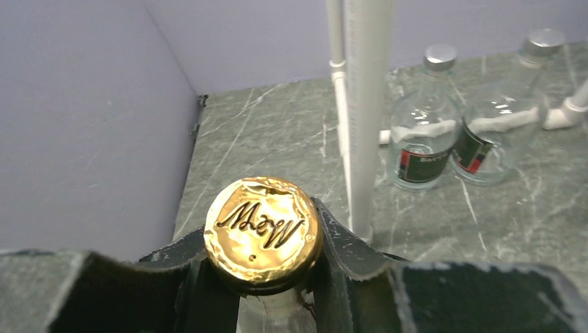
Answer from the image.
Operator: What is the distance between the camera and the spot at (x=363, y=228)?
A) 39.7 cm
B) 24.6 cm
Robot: A
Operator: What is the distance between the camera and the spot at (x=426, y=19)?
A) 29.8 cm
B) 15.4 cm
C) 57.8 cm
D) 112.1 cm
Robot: C
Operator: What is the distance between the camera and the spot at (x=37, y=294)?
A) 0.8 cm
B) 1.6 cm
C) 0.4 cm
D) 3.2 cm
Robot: D
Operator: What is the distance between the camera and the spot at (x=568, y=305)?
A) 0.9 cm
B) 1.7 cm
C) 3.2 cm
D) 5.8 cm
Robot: C
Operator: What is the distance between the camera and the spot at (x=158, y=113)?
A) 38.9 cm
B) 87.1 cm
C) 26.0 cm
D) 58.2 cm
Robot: D
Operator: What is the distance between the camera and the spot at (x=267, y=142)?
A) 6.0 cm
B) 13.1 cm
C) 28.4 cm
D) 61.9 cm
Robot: D
